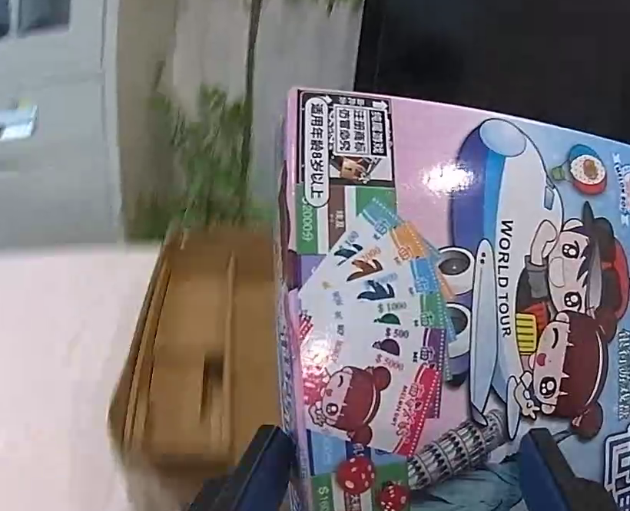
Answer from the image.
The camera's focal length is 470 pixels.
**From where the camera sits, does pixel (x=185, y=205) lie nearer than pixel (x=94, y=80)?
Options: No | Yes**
No

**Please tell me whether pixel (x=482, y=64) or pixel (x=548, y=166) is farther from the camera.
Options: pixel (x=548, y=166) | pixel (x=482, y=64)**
pixel (x=482, y=64)

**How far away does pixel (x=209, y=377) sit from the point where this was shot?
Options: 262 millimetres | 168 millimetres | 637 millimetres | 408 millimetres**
408 millimetres

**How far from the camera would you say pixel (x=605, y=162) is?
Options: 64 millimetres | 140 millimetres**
140 millimetres

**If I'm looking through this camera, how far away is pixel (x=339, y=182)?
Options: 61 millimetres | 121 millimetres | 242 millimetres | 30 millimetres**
121 millimetres

